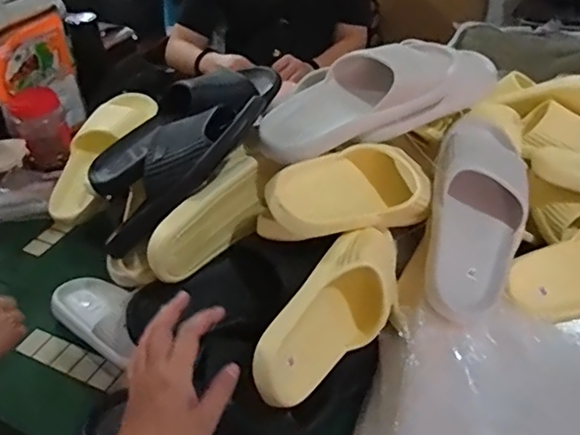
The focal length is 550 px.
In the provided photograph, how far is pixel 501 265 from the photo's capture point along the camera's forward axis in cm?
59.3

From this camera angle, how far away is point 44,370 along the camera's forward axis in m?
0.690

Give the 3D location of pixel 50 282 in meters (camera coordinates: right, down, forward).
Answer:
(-0.328, 0.089, 0.744)

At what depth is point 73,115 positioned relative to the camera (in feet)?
3.593

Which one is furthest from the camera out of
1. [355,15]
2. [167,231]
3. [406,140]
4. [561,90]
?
[355,15]

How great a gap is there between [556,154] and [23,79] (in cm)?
89.4

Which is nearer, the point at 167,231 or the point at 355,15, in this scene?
the point at 167,231

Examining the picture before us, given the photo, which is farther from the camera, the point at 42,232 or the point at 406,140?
the point at 42,232

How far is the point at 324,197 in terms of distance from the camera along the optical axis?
1.913 feet

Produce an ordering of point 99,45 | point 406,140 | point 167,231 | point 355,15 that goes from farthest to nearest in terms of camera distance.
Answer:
1. point 355,15
2. point 99,45
3. point 406,140
4. point 167,231

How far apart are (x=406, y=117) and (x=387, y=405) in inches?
12.42

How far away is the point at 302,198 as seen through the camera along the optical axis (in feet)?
1.862

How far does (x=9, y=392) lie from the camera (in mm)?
671

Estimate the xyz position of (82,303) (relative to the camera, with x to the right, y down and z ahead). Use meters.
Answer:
(-0.278, 0.115, 0.729)

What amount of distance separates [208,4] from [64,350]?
36.46 inches

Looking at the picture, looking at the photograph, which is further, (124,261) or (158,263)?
(124,261)

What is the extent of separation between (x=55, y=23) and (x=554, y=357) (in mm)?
990

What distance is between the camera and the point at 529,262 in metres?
0.656

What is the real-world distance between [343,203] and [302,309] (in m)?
0.127

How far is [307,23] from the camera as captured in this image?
4.220 ft

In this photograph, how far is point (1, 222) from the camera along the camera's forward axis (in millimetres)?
884

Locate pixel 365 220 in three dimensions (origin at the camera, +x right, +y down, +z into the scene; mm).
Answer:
(82, 4, 596)

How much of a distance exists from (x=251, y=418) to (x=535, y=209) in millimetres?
468
